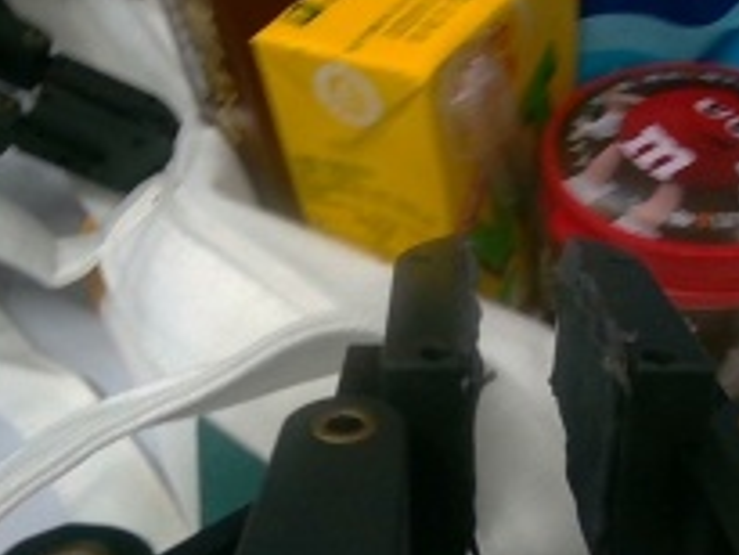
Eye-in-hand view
Which would the camera see as farther away: the surface at 639,41 or the yellow carton at 423,63? -> The surface at 639,41 is the more distant one.
How far from the camera would you say the surface at 722,37 is (inches)? -> 7.4 inches from the camera.
Which is farther out, the surface at 564,84 or the surface at 607,236? -> The surface at 564,84 is further.
I'm wondering how far the surface at 722,37 is from the yellow carton at 423,63. Give it in inches. -> The distance is about 3.8 inches.
Looking at this photo, what's the depth of the surface at 690,207 (inches)? -> Roughly 5.8 inches.
